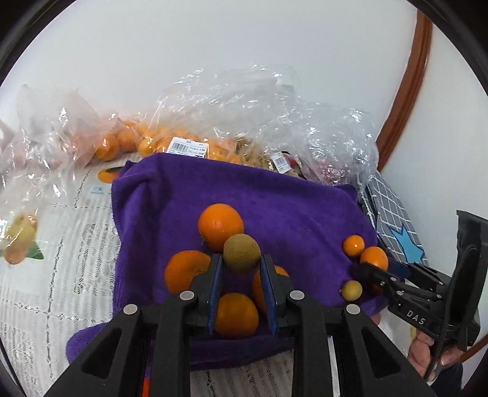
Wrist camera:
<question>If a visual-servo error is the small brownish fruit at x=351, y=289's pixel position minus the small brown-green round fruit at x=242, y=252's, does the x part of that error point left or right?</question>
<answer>Right.</answer>
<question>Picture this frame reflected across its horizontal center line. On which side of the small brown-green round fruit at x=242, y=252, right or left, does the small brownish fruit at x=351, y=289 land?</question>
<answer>Right.</answer>
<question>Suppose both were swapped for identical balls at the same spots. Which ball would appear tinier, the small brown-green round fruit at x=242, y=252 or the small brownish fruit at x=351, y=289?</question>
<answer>The small brownish fruit.</answer>
